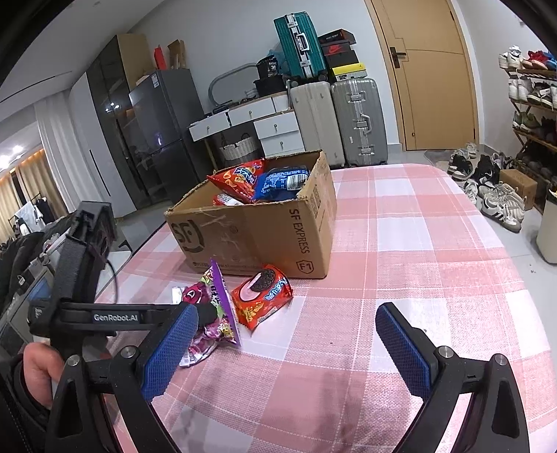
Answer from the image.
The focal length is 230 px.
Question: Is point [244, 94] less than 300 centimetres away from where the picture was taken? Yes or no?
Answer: yes

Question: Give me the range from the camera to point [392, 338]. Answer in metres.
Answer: about 0.082 metres

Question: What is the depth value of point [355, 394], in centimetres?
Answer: about 13.8 centimetres

